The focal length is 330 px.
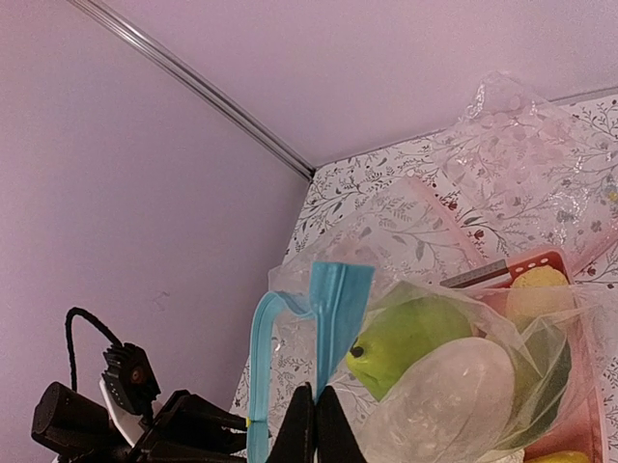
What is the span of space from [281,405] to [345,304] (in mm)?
499

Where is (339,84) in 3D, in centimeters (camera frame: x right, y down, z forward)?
(5.6, -28.0, 59.2)

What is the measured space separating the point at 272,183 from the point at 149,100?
1.194ft

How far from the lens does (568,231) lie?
0.33 metres

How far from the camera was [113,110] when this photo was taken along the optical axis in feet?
1.82

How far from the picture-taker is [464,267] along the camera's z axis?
421 mm

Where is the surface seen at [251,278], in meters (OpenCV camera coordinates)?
(-0.136, 0.112, 0.749)

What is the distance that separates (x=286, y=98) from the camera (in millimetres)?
673

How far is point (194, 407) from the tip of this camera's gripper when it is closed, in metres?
0.20

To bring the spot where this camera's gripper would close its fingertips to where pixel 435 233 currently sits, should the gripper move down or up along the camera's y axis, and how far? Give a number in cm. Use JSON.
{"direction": "up", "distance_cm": 4.6}

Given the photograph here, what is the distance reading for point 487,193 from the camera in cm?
45.0

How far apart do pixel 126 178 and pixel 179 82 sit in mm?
260

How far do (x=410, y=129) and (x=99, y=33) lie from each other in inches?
27.87

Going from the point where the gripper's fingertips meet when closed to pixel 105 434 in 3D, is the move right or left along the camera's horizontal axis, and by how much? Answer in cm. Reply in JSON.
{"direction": "left", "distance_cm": 18.9}

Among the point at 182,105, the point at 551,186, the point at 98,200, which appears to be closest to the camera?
the point at 551,186

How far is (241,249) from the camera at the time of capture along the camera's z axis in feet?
2.43

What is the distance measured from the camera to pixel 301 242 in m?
0.72

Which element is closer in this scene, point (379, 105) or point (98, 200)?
point (98, 200)

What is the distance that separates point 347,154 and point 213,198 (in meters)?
0.33

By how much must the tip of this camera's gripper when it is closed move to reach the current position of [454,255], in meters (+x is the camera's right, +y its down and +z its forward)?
(0.206, -0.016, 0.351)

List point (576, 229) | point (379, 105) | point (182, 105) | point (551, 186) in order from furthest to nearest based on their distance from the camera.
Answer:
1. point (182, 105)
2. point (379, 105)
3. point (551, 186)
4. point (576, 229)

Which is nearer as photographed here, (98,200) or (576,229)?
(576,229)

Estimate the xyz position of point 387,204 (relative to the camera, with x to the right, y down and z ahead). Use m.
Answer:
(0.141, -0.047, 0.589)

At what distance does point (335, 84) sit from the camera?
1.952 feet

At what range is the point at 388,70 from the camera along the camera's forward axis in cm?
52.8

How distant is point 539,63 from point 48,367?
0.97m

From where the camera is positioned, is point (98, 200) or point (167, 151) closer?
point (98, 200)
